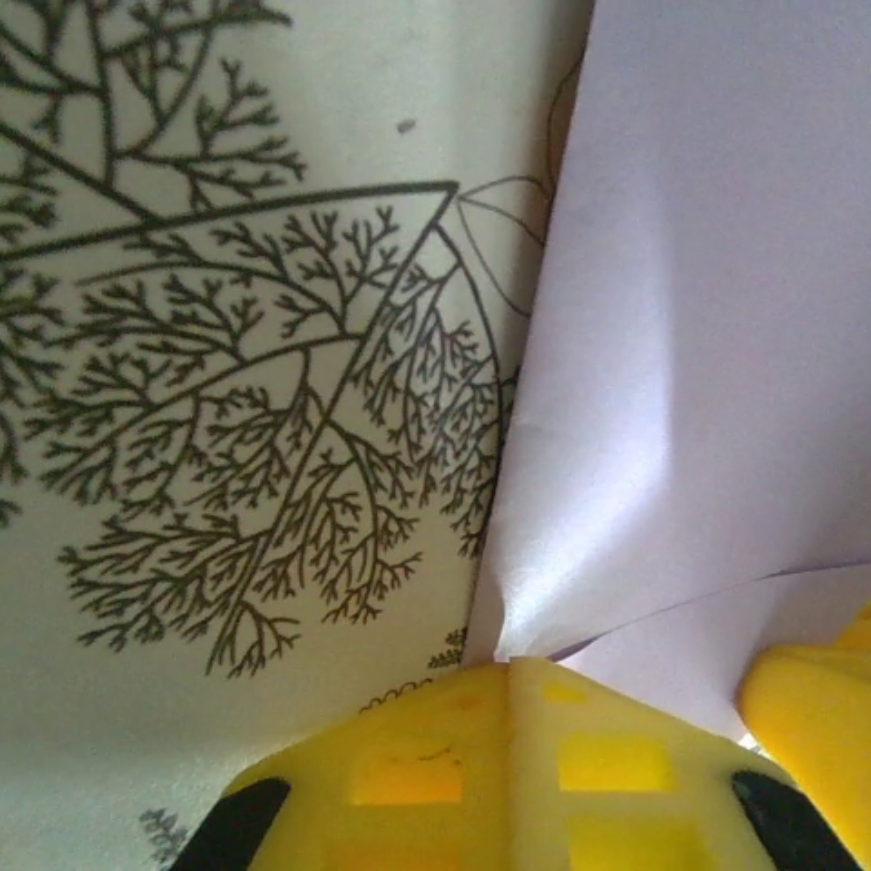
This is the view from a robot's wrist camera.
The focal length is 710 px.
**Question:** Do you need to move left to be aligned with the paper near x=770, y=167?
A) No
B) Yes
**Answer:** A

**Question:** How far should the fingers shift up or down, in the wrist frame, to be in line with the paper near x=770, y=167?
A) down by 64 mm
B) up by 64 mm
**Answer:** B

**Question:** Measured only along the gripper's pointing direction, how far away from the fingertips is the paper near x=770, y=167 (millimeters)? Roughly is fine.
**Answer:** 18 mm

